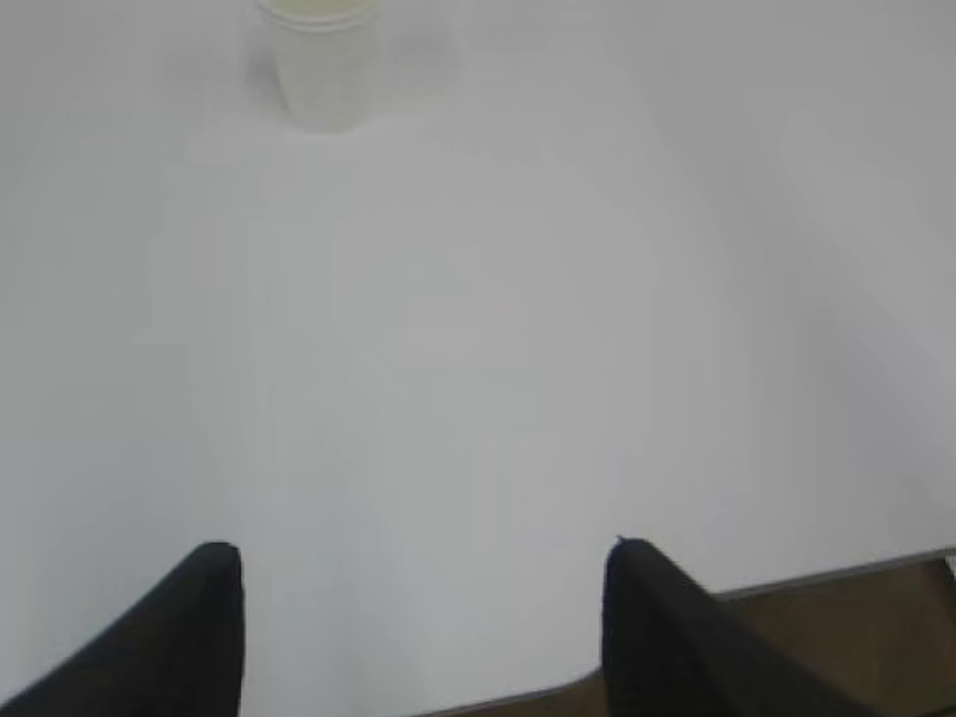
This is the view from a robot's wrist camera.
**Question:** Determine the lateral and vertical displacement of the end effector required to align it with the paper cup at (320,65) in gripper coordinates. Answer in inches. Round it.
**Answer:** You'd move 2 in to the left and 3 in up.

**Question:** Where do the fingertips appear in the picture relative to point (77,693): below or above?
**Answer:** The fingertips appear above point (77,693) in the picture.

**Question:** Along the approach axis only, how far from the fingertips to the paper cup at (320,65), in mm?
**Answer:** Around 403 mm to go.

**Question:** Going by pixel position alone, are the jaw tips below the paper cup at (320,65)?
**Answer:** Yes.

